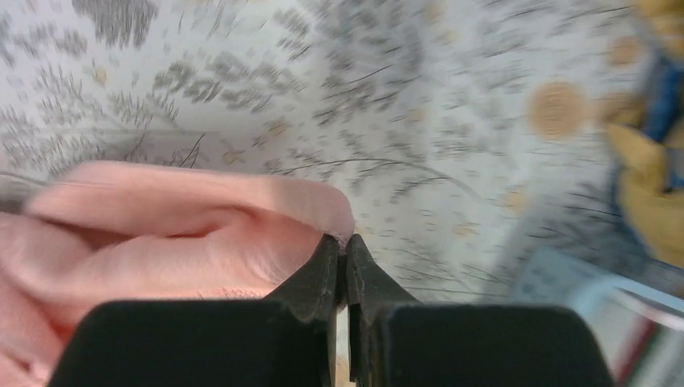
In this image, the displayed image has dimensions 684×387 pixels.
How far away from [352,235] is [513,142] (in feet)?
0.540

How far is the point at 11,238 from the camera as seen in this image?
218 mm

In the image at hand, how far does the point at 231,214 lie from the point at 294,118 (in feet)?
0.295

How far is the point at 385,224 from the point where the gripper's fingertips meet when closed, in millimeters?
112

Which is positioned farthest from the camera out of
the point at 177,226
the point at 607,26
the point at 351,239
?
the point at 607,26

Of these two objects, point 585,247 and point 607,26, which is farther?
point 585,247

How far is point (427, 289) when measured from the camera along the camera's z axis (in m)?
0.266

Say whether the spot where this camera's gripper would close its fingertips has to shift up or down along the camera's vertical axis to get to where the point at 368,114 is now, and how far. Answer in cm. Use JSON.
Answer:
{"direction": "up", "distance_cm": 7.5}

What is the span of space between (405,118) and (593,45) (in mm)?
131

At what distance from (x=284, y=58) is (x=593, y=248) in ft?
0.855

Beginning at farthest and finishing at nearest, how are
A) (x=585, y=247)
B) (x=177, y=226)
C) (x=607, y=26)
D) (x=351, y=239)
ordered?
1. (x=585, y=247)
2. (x=607, y=26)
3. (x=177, y=226)
4. (x=351, y=239)

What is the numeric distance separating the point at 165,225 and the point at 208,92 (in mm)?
97

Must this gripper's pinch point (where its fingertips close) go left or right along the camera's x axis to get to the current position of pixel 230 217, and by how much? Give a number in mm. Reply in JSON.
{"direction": "left", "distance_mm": 61}

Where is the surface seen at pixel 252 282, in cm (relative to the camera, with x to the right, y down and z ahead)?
(-4.6, 4.2, 17.1)

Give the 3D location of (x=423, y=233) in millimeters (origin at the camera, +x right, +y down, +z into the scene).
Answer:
(57, 26, 257)

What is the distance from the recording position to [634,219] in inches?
9.12

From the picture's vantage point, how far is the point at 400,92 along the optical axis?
239 mm

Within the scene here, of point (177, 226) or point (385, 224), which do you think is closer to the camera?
point (177, 226)

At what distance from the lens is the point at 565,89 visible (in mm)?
234

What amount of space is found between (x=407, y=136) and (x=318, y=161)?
0.065 meters

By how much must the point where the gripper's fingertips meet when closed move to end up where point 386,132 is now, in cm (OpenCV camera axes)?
(3.0, -6.3, 9.5)

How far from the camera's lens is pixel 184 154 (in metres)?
0.252

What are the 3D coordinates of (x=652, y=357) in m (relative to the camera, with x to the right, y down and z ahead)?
(0.161, 0.084, 0.182)

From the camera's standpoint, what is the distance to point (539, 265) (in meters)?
0.249

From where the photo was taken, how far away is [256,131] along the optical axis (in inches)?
9.74

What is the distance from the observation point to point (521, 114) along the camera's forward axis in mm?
239
